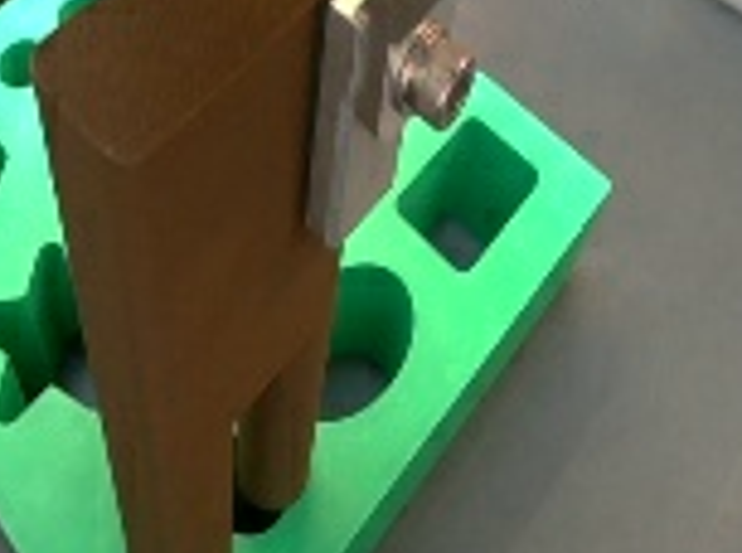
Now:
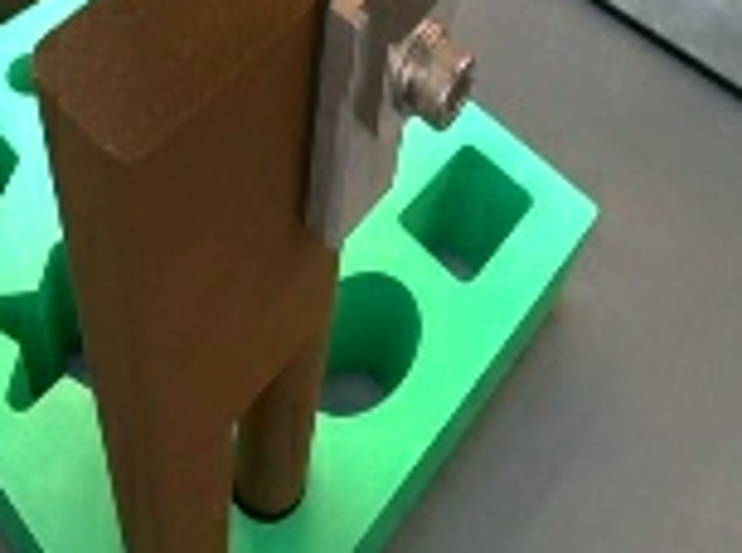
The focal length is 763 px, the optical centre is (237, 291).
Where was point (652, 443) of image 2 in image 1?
[666, 425]
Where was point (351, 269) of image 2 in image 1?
[351, 261]
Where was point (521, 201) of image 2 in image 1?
[526, 177]
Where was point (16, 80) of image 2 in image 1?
[7, 73]
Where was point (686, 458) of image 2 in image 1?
[702, 440]
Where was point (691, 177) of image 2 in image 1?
[723, 130]
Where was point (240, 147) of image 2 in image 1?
moved
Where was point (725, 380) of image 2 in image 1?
out of view
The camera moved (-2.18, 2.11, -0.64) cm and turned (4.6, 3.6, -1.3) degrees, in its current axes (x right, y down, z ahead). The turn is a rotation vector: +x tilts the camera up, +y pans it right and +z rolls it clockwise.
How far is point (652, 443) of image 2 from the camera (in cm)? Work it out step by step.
Match in image 1: (666, 425)
Lens distortion: small, but non-square pixels can throw off triangulation
Depth: about 31.9 cm
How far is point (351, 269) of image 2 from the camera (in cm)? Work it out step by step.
Match in image 1: (351, 261)
Lens distortion: small
With the camera's turn undone = (351, 261) rotated by (-4.6, -3.6, 1.3) degrees = (302, 324)
Shift in y = 324 - 269 = 55 px
Pixels from centre = 324 - 291 = 33 px
Depth = (focal length * move down - pixels from centre * move ahead) / shift = (763 * 2.11 - 33 * (-0.64)) / 55 = (1609.93 - (-21.12)) / 55 = 1631.05 / 55 = 29.7 cm
